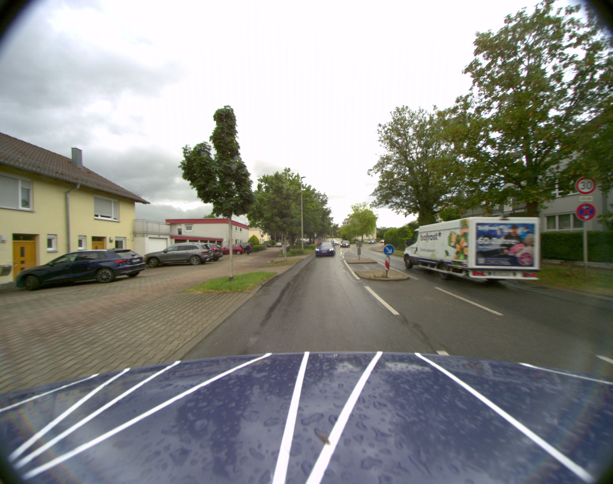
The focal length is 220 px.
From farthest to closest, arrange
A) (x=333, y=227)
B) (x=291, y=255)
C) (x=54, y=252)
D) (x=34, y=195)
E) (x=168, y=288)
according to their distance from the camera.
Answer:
(x=333, y=227)
(x=291, y=255)
(x=54, y=252)
(x=34, y=195)
(x=168, y=288)

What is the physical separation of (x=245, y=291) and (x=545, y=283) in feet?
27.1

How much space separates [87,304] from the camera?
5.92 metres

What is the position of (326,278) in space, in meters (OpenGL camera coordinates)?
(0.92, -1.67, -10.66)

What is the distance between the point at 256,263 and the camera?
1747 centimetres

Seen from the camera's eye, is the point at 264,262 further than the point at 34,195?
Yes

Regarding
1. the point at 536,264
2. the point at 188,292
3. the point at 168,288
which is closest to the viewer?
the point at 536,264

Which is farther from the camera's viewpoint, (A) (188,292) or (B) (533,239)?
(A) (188,292)

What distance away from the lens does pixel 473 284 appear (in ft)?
22.0

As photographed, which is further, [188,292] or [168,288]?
[168,288]

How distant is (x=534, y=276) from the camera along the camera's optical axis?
18.2 feet

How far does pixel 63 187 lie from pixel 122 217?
13.7 ft

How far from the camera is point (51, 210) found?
11.5 m

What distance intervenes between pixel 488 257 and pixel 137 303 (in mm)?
9741

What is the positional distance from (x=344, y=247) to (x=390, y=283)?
37.7 metres

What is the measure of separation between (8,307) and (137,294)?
3.02 metres

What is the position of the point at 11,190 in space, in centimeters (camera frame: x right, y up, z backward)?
(-1371, 250, -997)

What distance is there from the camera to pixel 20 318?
190 inches

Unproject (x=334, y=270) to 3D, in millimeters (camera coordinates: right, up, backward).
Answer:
(1697, -1616, -13420)

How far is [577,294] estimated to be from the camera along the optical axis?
6.81m

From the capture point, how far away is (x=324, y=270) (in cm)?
1336

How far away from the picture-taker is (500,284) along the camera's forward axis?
18.5ft

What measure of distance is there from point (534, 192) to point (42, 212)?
23.5 m
